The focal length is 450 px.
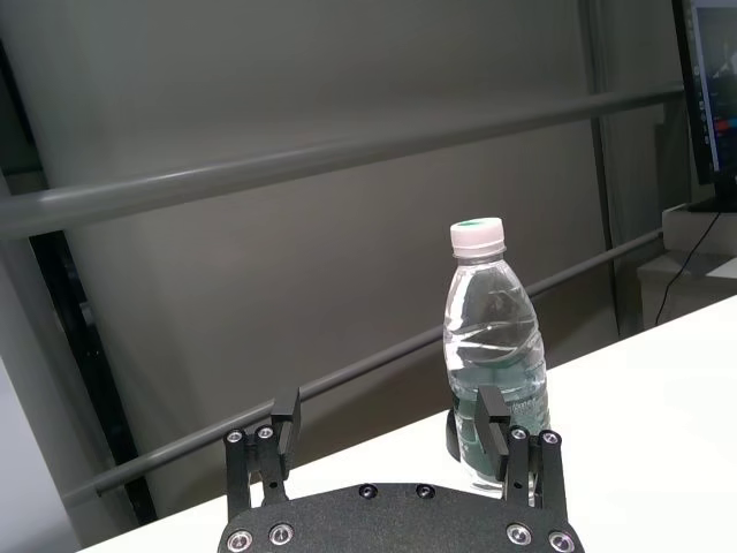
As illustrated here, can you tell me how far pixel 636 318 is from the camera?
4.174 ft

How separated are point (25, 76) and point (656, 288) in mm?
1270

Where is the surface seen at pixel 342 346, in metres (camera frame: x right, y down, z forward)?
(-0.045, 0.142, 0.913)

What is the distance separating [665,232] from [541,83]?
0.485 metres

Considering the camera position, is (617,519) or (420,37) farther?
(420,37)

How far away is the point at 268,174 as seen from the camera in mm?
620

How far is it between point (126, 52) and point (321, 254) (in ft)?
1.473

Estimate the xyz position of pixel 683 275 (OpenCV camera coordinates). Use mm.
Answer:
(701, 0, 983)

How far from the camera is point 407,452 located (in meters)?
0.429

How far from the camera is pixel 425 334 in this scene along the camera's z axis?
81.0cm

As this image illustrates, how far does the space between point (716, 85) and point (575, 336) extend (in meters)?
0.672

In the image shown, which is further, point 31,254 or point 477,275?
point 31,254

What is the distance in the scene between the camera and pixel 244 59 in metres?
0.758

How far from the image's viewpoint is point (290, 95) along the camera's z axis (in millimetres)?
801

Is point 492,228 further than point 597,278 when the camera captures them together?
No

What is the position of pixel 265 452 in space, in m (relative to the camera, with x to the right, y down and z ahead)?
(-0.030, 0.054, 0.138)

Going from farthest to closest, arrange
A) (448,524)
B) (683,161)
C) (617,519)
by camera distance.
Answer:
(683,161), (617,519), (448,524)

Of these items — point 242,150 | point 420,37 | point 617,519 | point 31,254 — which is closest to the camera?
point 617,519

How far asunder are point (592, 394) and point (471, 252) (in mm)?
288

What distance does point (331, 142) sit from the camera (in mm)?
669

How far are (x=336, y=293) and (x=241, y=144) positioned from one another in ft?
1.067

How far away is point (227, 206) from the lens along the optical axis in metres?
0.775

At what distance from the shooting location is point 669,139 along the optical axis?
115.6 centimetres
